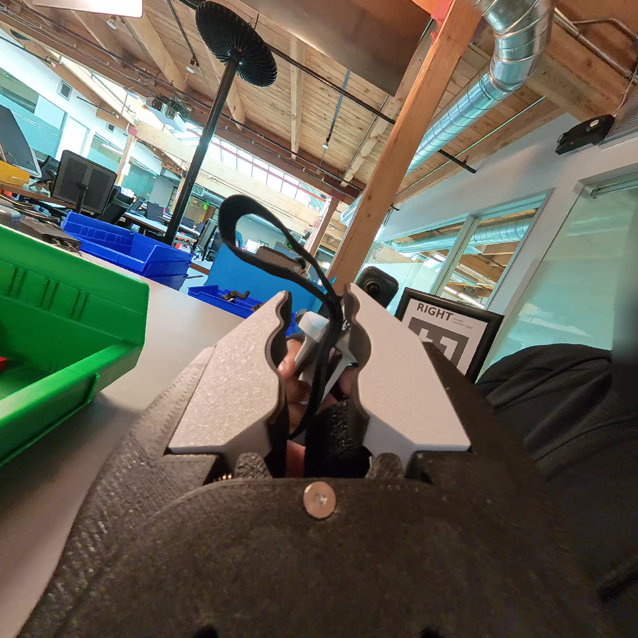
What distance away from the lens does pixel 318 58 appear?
3185 millimetres

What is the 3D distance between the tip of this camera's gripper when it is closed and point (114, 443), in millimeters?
188

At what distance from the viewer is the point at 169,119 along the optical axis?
488.2 centimetres

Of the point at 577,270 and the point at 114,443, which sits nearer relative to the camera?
the point at 114,443

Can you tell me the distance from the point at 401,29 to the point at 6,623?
110.30 inches

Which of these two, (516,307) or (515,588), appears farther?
(516,307)

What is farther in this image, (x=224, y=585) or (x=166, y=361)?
(x=166, y=361)

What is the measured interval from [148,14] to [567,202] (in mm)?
5711

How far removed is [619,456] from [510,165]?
11.187ft

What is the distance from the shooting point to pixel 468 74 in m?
2.59

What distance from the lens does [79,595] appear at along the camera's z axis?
0.04 meters

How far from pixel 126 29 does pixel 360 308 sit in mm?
6558

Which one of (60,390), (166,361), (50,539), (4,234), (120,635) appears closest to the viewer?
(120,635)

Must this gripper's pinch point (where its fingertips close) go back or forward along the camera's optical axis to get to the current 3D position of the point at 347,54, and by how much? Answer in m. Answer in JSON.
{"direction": "forward", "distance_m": 1.670}

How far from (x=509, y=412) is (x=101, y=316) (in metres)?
0.43

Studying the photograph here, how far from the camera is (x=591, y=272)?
5.640 feet

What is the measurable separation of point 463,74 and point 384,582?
3787 mm

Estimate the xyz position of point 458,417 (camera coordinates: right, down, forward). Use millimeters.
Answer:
(36, 25, 69)

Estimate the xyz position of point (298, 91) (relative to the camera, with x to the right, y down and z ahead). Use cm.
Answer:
(-28.3, -309.6, 364.3)

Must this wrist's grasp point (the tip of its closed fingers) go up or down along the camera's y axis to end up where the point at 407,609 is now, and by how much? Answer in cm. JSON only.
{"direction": "down", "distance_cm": 5.8}

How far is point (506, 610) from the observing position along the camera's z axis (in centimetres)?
3.8

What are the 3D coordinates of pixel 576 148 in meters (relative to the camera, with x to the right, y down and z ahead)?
(1.866, -1.239, 1.941)

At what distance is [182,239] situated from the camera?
4.10 meters

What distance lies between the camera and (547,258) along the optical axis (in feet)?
6.56

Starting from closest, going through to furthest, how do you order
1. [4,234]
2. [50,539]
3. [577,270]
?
1. [50,539]
2. [4,234]
3. [577,270]

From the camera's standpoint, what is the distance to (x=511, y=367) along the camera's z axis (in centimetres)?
37.3

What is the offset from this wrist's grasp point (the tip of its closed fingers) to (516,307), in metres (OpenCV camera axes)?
(1.498, -0.071, 1.882)
